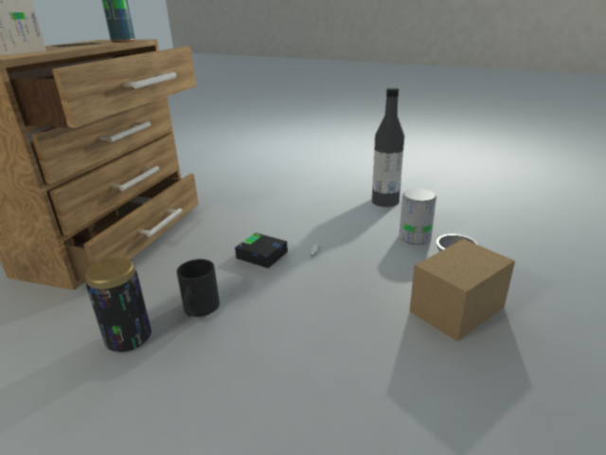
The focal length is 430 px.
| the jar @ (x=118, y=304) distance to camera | 0.645 m |
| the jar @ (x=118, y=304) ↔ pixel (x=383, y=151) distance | 0.724 m |
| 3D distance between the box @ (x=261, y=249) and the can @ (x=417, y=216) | 0.346 m |
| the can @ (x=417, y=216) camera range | 0.932 m |
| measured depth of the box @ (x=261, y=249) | 0.910 m |
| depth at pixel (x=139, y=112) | 0.961 m |
